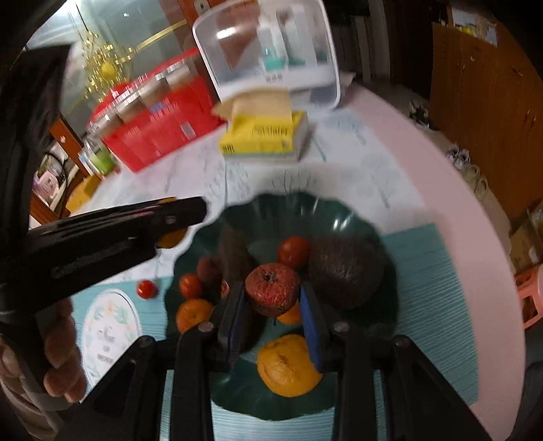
distance camera to the round printed coaster seen at <110, 326> ... 23.0 centimetres
distance camera to the dark brown avocado seen at <343, 271> ... 14.3 centimetres
distance point <371, 115> to the round printed coaster seen at <110, 326> ... 61.3 centimetres
point <360, 330>-to-wrinkled red apple seen at <272, 289> depth gap ... 3.4 centimetres
estimated 3D distance, the dark brown avocado seen at <343, 271> to the small red tomato seen at <147, 288> ... 23.6 centimetres
distance camera to the small red tomato seen at <147, 288> ... 22.9 centimetres
